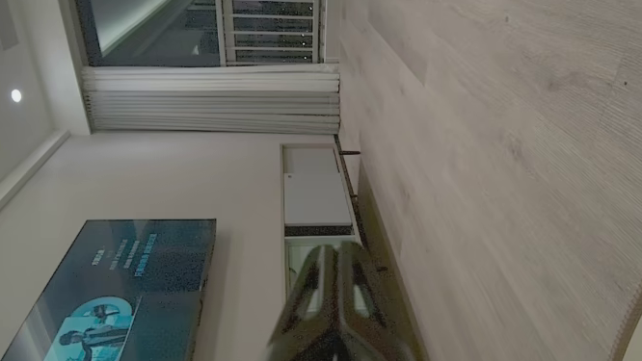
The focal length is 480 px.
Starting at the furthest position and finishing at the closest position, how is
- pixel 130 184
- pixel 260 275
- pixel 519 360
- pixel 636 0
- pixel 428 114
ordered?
pixel 130 184 → pixel 260 275 → pixel 428 114 → pixel 519 360 → pixel 636 0

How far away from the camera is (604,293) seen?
0.747 meters

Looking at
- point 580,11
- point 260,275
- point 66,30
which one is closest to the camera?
point 580,11

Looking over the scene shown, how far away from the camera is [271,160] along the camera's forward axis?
380.7 centimetres

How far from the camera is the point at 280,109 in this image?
168.92 inches

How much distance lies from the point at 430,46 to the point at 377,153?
104.5 cm

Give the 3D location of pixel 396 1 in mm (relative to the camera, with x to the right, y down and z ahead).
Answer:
(337, -792, 2118)

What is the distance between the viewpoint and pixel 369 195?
9.604ft

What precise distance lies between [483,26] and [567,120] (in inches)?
17.97

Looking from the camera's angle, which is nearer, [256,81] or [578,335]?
[578,335]

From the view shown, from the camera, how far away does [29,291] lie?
244.9cm

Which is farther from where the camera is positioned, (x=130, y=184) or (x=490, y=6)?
(x=130, y=184)

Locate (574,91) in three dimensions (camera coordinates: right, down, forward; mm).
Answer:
(438, -152, 816)

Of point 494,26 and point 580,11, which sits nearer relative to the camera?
point 580,11

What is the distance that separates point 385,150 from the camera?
2.427 m

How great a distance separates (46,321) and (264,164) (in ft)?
6.309

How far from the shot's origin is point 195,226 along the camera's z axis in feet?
9.223

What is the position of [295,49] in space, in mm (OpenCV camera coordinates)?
(-235, -1228, 4531)

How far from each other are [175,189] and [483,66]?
2652 mm

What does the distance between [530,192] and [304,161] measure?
1956mm

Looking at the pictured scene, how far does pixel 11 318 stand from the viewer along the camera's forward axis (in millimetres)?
2291

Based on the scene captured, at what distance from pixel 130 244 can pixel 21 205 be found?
1.149 metres

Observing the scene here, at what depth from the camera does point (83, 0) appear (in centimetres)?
457.5
